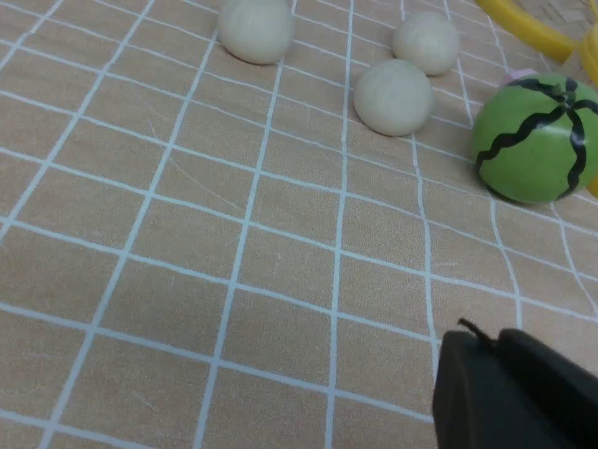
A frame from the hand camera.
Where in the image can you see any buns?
x=255, y=28

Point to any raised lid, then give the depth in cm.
I'd need a view that shows the raised lid, and this one doesn't.

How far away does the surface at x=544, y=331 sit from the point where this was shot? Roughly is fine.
It's roughly 29 cm from the lens.

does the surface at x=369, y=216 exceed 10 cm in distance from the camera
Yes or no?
Yes

